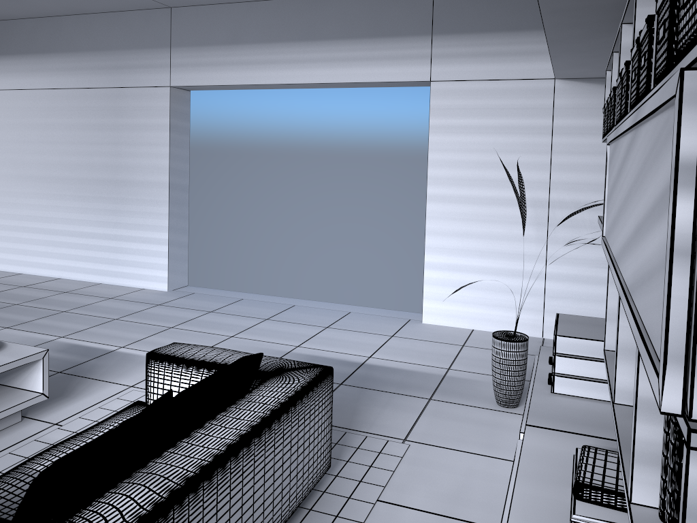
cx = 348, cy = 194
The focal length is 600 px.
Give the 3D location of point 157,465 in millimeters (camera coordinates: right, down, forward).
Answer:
(-576, 816, 1809)

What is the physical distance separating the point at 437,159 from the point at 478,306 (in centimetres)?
137

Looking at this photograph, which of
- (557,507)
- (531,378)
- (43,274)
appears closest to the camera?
(557,507)

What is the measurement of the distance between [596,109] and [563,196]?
0.76 metres

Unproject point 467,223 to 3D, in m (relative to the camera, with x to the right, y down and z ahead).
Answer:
(1.06, 0.25, 5.37)

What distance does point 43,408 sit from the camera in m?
3.48

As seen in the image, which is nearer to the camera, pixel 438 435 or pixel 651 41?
pixel 651 41

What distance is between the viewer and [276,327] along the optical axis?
17.4 feet

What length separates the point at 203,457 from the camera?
187 centimetres

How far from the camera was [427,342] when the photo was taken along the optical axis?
496cm

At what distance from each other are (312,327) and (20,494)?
3.35 meters

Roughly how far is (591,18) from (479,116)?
234 cm

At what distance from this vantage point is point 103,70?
6.73 metres

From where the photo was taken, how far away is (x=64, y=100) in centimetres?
695

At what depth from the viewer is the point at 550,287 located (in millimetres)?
5147

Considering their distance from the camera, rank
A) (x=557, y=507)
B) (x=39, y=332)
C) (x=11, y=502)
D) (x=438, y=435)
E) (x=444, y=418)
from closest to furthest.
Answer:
(x=557, y=507) → (x=11, y=502) → (x=438, y=435) → (x=444, y=418) → (x=39, y=332)

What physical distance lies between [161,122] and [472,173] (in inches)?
133

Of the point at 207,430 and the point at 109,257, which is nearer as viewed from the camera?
the point at 207,430

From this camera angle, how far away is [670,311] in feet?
2.28

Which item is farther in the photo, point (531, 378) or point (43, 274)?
point (43, 274)

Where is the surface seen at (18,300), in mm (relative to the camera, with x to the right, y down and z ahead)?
(-3284, 1054, 5974)

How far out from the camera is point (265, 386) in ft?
8.07

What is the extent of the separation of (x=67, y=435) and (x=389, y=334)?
2717 mm
